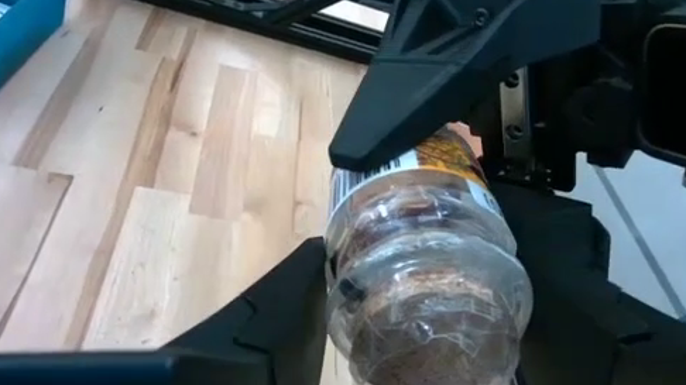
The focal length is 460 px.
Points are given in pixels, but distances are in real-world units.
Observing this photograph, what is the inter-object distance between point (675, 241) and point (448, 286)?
2.578 meters

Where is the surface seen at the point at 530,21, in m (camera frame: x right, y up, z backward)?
(0.046, 0.042, -0.108)

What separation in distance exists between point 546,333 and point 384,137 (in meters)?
0.048

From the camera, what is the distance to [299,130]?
498mm

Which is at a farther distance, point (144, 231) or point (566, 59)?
point (144, 231)

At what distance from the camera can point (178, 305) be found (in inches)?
13.04

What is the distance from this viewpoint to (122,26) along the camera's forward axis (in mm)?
506

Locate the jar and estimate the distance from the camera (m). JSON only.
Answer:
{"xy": [426, 291], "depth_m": 0.073}

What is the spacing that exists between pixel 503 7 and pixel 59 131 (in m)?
0.388

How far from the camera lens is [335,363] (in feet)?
1.116

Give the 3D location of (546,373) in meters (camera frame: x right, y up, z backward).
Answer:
(0.036, -0.032, -0.079)

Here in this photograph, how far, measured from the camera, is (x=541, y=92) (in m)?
0.150

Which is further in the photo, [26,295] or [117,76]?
[117,76]

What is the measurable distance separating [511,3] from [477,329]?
8.0 cm

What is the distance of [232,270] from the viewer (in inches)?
14.29

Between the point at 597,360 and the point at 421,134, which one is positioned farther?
the point at 421,134

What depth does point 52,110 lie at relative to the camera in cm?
40.3

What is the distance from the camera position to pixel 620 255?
6.248 feet
